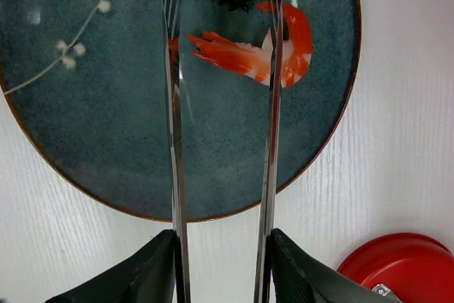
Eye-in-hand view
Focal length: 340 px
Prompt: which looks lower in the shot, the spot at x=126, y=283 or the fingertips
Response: the spot at x=126, y=283

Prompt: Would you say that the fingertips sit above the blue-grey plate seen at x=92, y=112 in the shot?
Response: no

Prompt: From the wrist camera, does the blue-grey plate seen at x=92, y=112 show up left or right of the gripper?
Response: left

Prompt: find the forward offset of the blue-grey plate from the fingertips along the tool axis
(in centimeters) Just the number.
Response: 9.7

